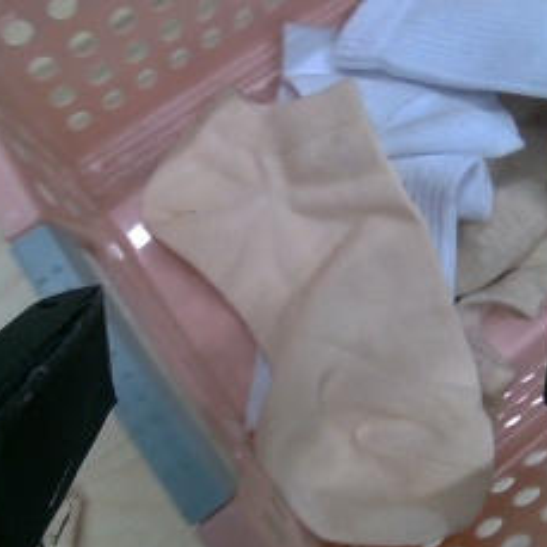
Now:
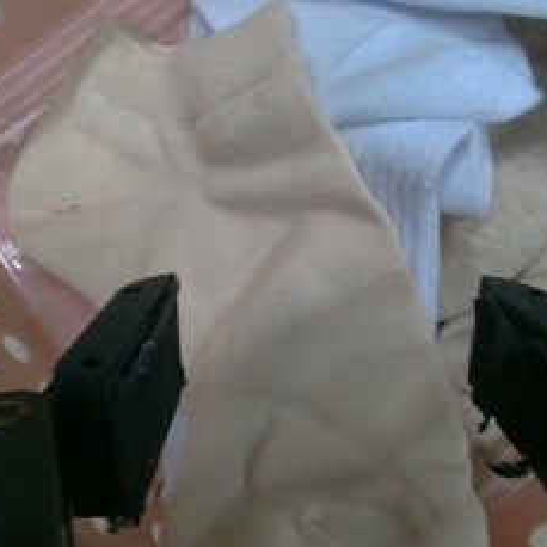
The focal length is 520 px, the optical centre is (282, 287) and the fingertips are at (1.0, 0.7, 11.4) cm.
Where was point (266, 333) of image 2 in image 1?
[333, 298]
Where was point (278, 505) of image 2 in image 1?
[337, 425]
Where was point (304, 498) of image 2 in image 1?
[358, 417]
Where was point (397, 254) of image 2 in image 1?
[428, 245]
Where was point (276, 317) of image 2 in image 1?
[341, 288]
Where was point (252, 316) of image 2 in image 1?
[323, 287]
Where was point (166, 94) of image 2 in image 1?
[264, 135]
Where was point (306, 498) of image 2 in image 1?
[360, 416]
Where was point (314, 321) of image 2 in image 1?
[369, 290]
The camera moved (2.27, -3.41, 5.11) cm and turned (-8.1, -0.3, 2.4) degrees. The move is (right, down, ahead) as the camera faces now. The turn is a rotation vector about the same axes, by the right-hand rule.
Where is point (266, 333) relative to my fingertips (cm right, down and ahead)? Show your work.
In image 1: (333, 298)
Lens distortion: small
Corrected for the turn = (333, 298) rotated by (8.1, 0.3, -2.4) degrees = (335, 222)
Disparity in y = 222 - 333 = -111 px
Pixels from centre = 222 - 287 = -65 px
Depth = (focal length * move down - pixels from centre * move ahead) / disparity = (520 * (-3.41) - (-65) * 5.11) / (-111) = (-1773.2 - (-332.15)) / (-111) = -1441.05 / (-111) = 13.0 cm
Right of the camera = (x - centre x) * depth / focal length = (266 - 282) * 13.0 / 520 = -0.4 cm
Down from the camera = (y - centre y) * depth / focal length = (333 - 287) * 13.0 / 520 = 1.1 cm
Offset = (right, down, depth) - fingertips = (-0.4, 1.1, 13.0) - (1.0, 0.7, 11.4) = (-1.4, 0.4, 1.6) cm
Between the fingers? maybe
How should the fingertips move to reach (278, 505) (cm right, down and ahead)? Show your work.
In image 1: (337, 425)
Lens distortion: small
Corrected for the turn = (337, 425) rotated by (8.1, 0.3, -2.4) degrees = (342, 346)
Disparity in y = 346 - 505 = -159 px
Pixels from centre = 346 - 287 = 59 px
Depth = (focal length * move down - pixels from centre * move ahead) / disparity = (520 * (-3.41) - 59 * 5.11) / (-159) = (-1773.2 - 301.49) / (-159) = -2074.69 / (-159) = 13.0 cm
Right of the camera = (x - centre x) * depth / focal length = (278 - 282) * 13.0 / 520 = -0.1 cm
Down from the camera = (y - centre y) * depth / focal length = (505 - 287) * 13.0 / 520 = 5.5 cm
Offset = (right, down, depth) - fingertips = (-0.1, 5.5, 13.0) - (1.0, 0.7, 11.4) = (-1.1, 4.8, 1.6) cm
Between the fingers? no
